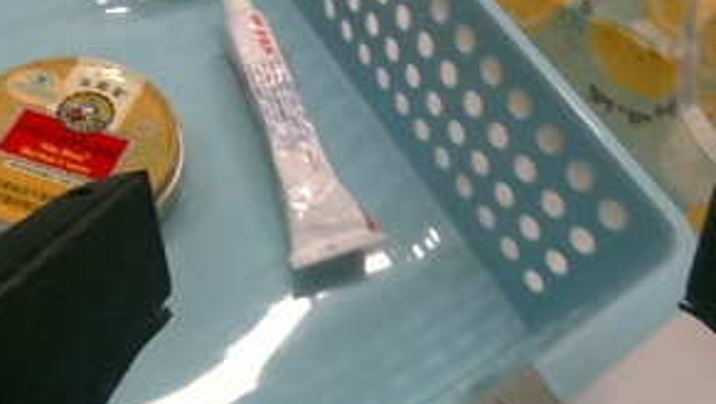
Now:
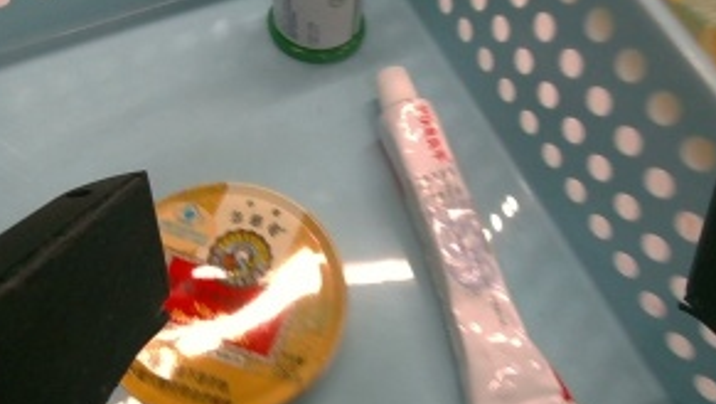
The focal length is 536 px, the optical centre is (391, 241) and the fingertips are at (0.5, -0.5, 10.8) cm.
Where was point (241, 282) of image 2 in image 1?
[85, 129]
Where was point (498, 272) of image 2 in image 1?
[313, 133]
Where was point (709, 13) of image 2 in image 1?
out of view
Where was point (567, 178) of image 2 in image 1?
[376, 69]
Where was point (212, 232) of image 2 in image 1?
[62, 93]
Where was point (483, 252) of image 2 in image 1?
[301, 119]
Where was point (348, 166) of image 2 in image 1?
[198, 68]
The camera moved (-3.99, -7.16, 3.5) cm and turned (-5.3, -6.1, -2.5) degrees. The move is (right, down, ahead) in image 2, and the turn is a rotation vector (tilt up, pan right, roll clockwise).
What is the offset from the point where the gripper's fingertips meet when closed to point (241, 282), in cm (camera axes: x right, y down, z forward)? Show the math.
Match in image 1: (85, 129)
Lens distortion: small
With the camera's turn undone = (85, 129) rotated by (5.3, 6.1, 2.5) degrees = (156, 72)
Parallax in y = 72 - 282 = -210 px
Pixels from centre = 72 - 241 = -169 px
Depth = (focal length * move down - pixels from centre * move ahead) / parallax = (536 * (-7.16) - (-169) * 3.5) / (-210) = (-3837.76 - (-591.5)) / (-210) = -3246.26 / (-210) = 15.5 cm
Right of the camera = (x - centre x) * depth / focal length = (241 - 391) * 15.5 / 536 = -4.3 cm
Down from the camera = (y - centre y) * depth / focal length = (282 - 241) * 15.5 / 536 = 1.2 cm
From the fingertips = (right, down, depth) - fingertips = (-4.3, 1.2, 15.5) - (0.5, -0.5, 10.8) = (-4.8, 1.7, 4.7) cm
Between the fingers? no
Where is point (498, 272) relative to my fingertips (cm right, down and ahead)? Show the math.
Match in image 1: (313, 133)
Lens distortion: small
With the camera's turn undone = (313, 133) rotated by (5.3, 6.1, 2.5) degrees = (375, 79)
Parallax in y = 79 - 272 = -193 px
Pixels from centre = 79 - 241 = -162 px
Depth = (focal length * move down - pixels from centre * move ahead) / parallax = (536 * (-7.16) - (-162) * 3.5) / (-193) = (-3837.76 - (-567)) / (-193) = -3270.76 / (-193) = 16.9 cm
Right of the camera = (x - centre x) * depth / focal length = (498 - 391) * 16.9 / 536 = 3.4 cm
Down from the camera = (y - centre y) * depth / focal length = (272 - 241) * 16.9 / 536 = 1.0 cm
From the fingertips = (right, down, depth) - fingertips = (3.4, 1.0, 16.9) - (0.5, -0.5, 10.8) = (2.9, 1.5, 6.1) cm
Between the fingers? no
